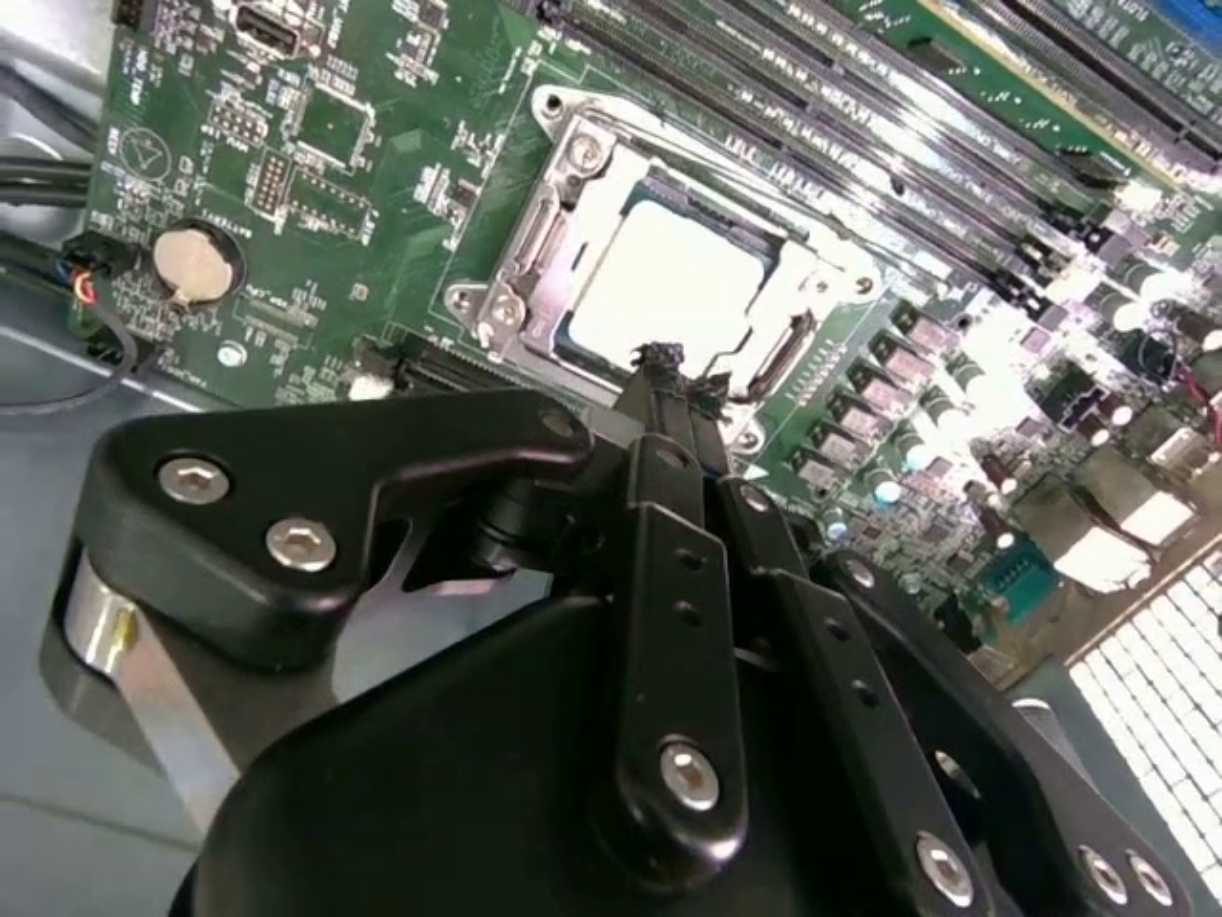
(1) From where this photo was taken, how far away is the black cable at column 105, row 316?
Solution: 7.5 in
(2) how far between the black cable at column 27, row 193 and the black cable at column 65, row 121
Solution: 0.9 in
